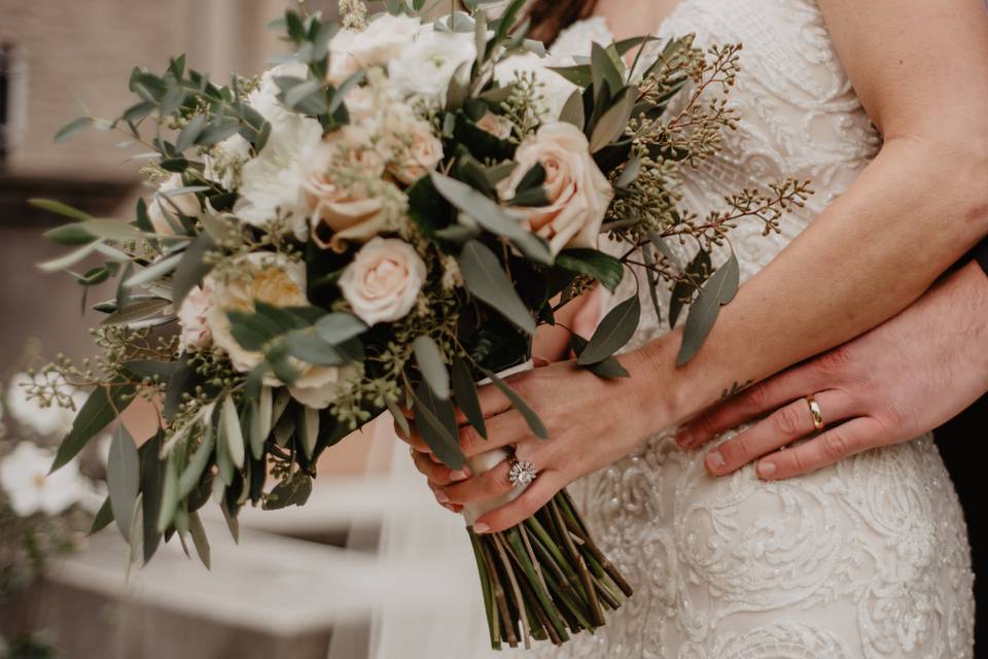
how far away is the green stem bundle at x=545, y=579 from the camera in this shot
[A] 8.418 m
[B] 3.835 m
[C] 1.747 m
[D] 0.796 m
[D]
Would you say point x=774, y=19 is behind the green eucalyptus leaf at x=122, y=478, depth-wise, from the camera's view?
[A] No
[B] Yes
[B]
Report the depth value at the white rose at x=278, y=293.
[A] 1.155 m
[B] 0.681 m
[B]
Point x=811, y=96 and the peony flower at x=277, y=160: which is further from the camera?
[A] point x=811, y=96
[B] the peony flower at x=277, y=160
[A]
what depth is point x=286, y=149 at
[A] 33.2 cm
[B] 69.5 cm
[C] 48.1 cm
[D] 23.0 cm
[B]
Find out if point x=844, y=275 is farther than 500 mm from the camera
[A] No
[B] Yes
[B]
